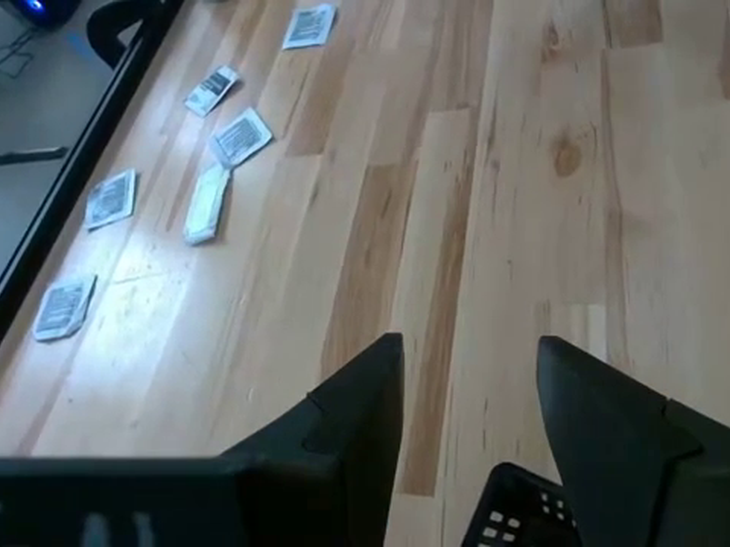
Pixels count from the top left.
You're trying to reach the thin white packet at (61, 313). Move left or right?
To bring the tool in line with the thin white packet at (61, 313), nudge it left.

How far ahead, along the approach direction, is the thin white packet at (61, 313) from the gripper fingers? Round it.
In the gripper's forward direction, the gap from the tips to the thin white packet at (61, 313) measures 0.28 meters.

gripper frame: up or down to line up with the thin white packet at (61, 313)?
To aim directly at the thin white packet at (61, 313), the end effector must shift, in its own frame, down.

